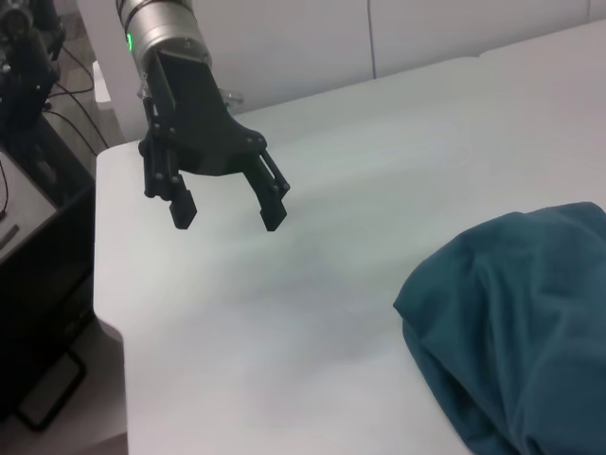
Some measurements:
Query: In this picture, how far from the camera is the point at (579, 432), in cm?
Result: 27.6 cm.
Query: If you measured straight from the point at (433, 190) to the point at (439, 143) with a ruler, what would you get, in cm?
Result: 10.9 cm.
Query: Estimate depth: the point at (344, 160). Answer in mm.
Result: 680 mm.
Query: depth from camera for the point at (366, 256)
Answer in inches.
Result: 20.3 in.
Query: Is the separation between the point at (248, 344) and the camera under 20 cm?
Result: No.
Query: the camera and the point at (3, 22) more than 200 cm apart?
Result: No.
